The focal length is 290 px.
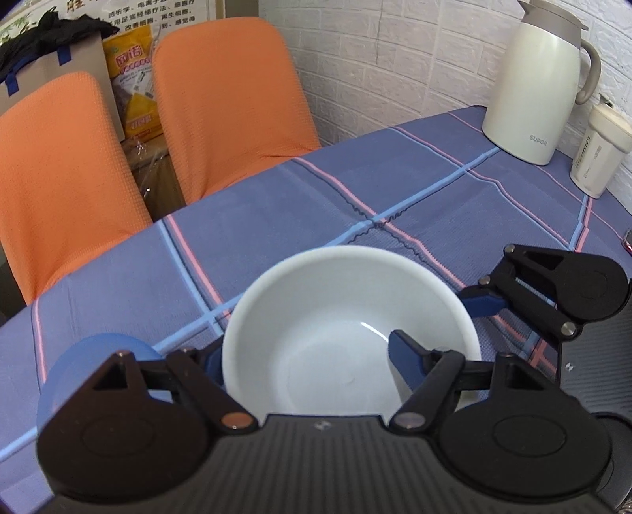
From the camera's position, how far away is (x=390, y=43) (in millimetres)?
540

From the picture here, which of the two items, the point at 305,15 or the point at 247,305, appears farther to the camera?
the point at 305,15

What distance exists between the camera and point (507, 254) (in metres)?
0.17

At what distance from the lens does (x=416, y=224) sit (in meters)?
0.24

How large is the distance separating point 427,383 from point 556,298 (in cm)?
10.5

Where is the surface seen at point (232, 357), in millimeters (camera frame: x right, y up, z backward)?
(-39, -39, -111)

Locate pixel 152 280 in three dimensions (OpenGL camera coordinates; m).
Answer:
(-0.128, -0.013, -0.188)

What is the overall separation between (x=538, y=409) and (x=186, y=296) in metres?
0.20

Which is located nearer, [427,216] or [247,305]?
[247,305]

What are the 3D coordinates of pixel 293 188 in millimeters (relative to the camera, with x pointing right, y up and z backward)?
(-30, 67, -260)

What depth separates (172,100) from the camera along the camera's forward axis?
491 millimetres

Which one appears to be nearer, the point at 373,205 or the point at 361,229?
the point at 361,229

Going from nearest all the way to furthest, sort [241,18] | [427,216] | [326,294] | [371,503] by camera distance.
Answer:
[371,503] → [326,294] → [427,216] → [241,18]

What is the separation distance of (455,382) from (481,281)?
11.5cm

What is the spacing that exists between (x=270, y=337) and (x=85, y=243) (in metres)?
0.57

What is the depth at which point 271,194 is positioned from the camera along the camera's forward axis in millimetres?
254

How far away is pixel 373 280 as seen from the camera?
0.497 feet

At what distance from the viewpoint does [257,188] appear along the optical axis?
0.26 metres

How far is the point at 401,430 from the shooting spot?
5.7 cm

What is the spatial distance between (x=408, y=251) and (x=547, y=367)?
14.1 centimetres

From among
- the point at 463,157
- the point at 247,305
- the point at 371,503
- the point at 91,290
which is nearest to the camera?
the point at 371,503

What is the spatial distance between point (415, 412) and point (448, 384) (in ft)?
0.06

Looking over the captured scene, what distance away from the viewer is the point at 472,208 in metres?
0.26
